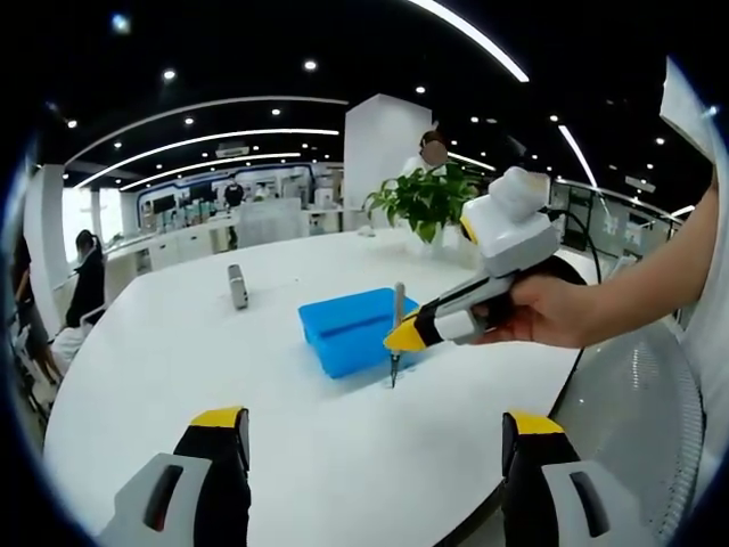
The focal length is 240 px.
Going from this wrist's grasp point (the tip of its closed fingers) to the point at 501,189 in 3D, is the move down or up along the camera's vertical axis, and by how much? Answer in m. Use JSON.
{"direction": "up", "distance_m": 0.136}

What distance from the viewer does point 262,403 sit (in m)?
0.241

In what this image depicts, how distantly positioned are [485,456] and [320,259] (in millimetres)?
714

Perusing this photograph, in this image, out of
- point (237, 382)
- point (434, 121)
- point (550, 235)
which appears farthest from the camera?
point (434, 121)

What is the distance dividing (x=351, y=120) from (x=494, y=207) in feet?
12.286

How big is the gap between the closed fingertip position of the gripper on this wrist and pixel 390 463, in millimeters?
122

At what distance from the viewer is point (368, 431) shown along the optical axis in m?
0.221

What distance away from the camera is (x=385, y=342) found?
0.234m

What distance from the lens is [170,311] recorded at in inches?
16.58

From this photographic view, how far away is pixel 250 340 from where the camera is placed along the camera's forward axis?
1.170ft

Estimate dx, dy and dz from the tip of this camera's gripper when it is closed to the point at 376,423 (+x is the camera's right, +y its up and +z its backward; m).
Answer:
(-0.004, -0.079, -0.115)

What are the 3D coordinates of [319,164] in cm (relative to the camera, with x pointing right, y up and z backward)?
(-121.0, 270.6, -442.6)

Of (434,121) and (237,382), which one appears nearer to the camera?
(237,382)

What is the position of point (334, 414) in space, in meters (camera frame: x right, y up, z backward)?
(-0.047, -0.133, -0.239)

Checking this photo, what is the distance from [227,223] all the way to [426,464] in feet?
8.655

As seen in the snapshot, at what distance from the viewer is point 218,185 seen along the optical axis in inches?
151.09

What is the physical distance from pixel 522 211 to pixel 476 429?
0.219 m

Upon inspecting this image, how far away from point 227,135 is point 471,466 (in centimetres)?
499.3

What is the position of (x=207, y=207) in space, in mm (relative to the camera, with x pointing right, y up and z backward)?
(-3337, 1692, -3662)

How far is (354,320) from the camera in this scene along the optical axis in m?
0.403

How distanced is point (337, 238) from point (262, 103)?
11.586 feet

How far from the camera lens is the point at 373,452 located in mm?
196

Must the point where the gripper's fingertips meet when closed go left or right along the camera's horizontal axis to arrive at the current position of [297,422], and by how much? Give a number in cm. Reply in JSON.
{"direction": "left", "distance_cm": 9.0}

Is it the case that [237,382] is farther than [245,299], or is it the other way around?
[245,299]

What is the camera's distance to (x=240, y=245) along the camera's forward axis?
135.4cm

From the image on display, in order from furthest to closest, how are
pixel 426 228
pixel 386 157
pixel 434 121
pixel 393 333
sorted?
pixel 434 121 > pixel 386 157 > pixel 426 228 > pixel 393 333

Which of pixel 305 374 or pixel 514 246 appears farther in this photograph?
pixel 305 374
